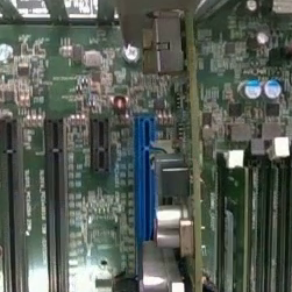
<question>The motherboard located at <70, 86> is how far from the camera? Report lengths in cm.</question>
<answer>Approximately 21 centimeters.</answer>
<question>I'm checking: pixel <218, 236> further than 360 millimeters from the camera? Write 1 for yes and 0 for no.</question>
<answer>0</answer>
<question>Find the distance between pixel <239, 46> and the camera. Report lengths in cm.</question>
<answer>Approximately 22 centimeters.</answer>
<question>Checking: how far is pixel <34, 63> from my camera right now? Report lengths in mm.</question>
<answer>Approximately 210 millimeters.</answer>
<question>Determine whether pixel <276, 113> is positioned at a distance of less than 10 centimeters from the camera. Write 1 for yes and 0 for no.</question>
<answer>0</answer>
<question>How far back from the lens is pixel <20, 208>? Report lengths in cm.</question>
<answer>Approximately 21 centimeters.</answer>
